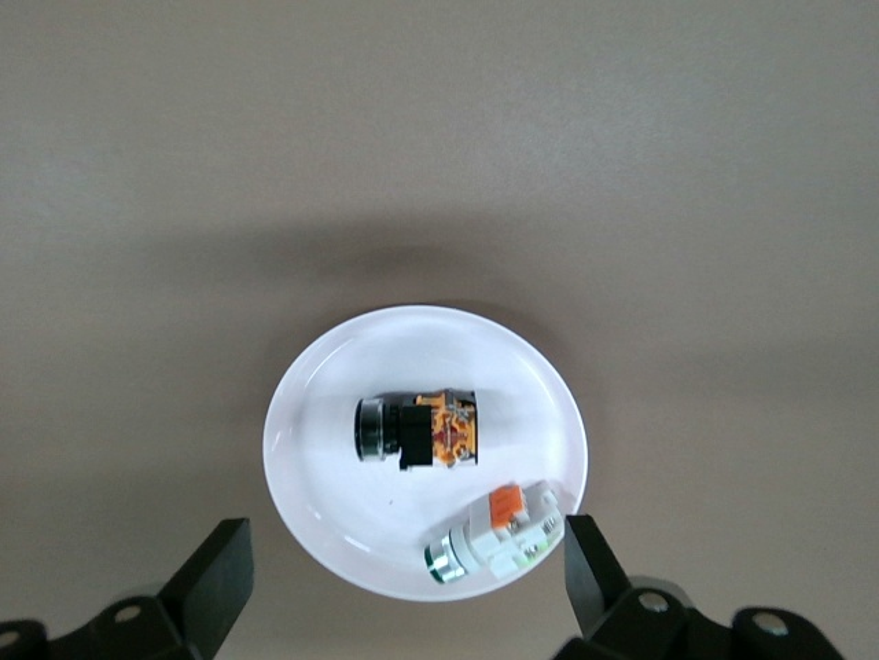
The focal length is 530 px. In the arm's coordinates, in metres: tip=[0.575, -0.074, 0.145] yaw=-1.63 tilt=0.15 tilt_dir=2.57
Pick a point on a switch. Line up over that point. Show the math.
Switch: at (419, 429)
Where the gripper would land: (439, 375)
Error right in the image ≈ -0.010 m
Error up in the image ≈ -0.022 m
Image right, in the arm's axes = (cos(yaw), sin(yaw)) = (cos(-1.63), sin(-1.63)) = (-0.059, -0.998)
Image up, in the arm's axes = (-sin(yaw), cos(yaw)) = (0.998, -0.059)
Move = error right × image right + error up × image up = -0.010 × (-0.059, -0.998) + (-0.022) × (0.998, -0.059) = (-0.021, 0.011) m
New position = tip + move = (0.575, -0.074) + (-0.021, 0.011) = (0.554, -0.063) m
Distance to move = √((-0.021)² + 0.011²) = 0.024 m
Already lined up (within 0.02 m)? 0.024 ≥ 0.02, so no
